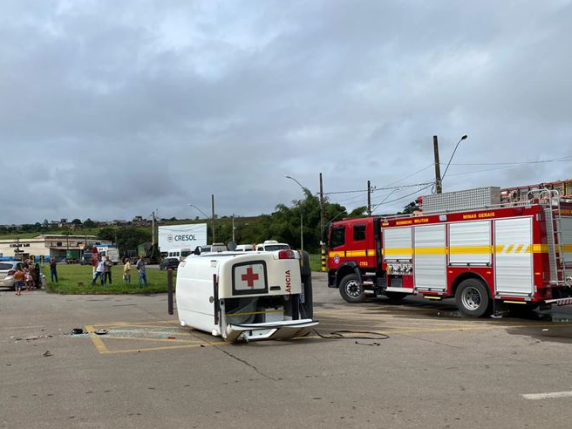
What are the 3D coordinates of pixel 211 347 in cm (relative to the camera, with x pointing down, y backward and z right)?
(243, -988, -136)

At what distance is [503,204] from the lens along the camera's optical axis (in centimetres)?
1352

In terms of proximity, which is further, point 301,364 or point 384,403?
point 301,364

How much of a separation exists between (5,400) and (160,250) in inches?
2791

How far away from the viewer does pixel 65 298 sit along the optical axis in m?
21.8

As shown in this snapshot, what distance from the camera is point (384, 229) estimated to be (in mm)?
16958

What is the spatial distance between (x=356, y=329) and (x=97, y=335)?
5626 millimetres

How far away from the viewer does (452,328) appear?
40.2ft

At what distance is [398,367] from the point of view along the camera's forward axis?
26.2ft

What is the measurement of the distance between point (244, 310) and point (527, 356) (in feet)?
17.1

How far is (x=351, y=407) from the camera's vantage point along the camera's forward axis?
5.89 m

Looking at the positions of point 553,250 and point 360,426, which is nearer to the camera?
point 360,426

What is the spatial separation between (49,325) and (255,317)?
18.6 ft

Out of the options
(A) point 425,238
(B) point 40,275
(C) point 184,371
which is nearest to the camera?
(C) point 184,371

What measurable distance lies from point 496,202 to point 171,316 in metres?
9.14

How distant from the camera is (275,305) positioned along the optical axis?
36.4ft

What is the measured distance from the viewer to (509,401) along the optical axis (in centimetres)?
609

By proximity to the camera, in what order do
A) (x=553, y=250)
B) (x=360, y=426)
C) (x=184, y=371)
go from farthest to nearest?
(x=553, y=250) → (x=184, y=371) → (x=360, y=426)

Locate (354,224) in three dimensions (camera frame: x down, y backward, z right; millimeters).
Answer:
(340, -18265, 2303)

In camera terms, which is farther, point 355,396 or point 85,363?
point 85,363

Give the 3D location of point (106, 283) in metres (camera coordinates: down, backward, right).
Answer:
(3.67, -28.63, -9.48)

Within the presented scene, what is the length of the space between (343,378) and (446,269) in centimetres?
838

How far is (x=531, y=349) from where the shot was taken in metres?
9.55
